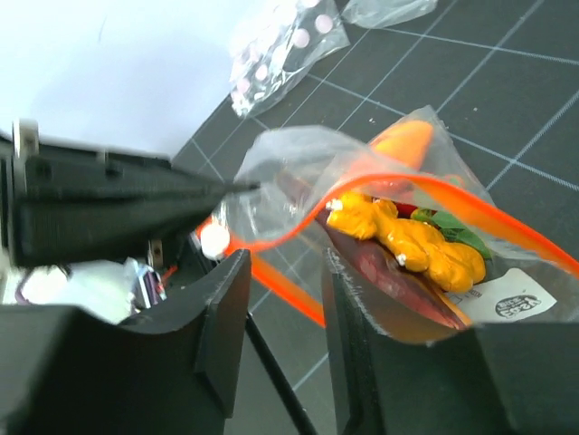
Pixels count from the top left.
The spot at <120, 93> vs the dark-red slab located at <384, 276>, which is nearer the lens?
Answer:
dark-red slab located at <384, 276>
Compare the depth of the spot at <559, 188> and the spot at <232, 74>. Which is farther?
Answer:
spot at <232, 74>
What distance is the spot at <454, 158> from the camera at? Answer in mm.
Answer:
341
Estimate depth: the spot at <185, 294>. Answer in mm.
Answer:
93
